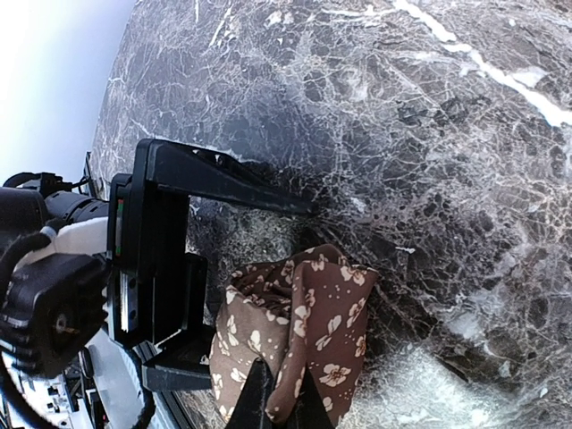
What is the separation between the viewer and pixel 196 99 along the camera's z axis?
0.783 ft

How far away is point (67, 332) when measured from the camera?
0.087 meters

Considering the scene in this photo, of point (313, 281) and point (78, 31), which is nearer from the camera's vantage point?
point (313, 281)

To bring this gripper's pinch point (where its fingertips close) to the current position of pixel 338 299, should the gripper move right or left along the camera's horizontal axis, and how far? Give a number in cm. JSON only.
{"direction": "right", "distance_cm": 1.9}

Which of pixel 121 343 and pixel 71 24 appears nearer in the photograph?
pixel 121 343

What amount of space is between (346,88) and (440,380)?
137mm

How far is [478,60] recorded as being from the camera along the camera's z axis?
9.1 centimetres

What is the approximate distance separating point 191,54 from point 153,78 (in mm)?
97

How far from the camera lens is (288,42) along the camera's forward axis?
0.164 metres

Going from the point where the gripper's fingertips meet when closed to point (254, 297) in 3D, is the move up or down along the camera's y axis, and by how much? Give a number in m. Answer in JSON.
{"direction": "up", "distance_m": 0.024}

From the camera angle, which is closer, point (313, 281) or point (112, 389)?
point (313, 281)

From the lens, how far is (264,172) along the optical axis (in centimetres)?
17.6

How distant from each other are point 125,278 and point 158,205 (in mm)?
45

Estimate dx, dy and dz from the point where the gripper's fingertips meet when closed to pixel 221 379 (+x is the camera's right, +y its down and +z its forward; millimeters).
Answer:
(-22, 11, 10)

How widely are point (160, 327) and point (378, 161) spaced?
15.3 cm

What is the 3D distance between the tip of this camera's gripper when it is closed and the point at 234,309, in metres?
0.026

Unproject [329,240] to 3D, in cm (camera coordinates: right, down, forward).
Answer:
(2.4, 1.2, 14.2)

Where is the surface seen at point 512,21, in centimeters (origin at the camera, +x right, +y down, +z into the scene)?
(9.2, -7.5, 7.8)

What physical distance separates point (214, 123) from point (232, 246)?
0.300 ft

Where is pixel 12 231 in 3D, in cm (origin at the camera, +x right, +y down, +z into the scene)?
(-15.1, 1.0, 12.8)

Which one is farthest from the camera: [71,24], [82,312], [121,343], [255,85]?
[71,24]

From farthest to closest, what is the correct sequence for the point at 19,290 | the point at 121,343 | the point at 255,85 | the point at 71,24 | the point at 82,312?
the point at 71,24
the point at 255,85
the point at 121,343
the point at 82,312
the point at 19,290

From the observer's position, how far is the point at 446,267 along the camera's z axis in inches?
4.04

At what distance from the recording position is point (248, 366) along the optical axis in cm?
9.3

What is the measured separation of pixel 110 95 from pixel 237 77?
427mm

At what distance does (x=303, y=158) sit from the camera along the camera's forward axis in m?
0.155

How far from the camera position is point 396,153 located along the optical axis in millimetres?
119
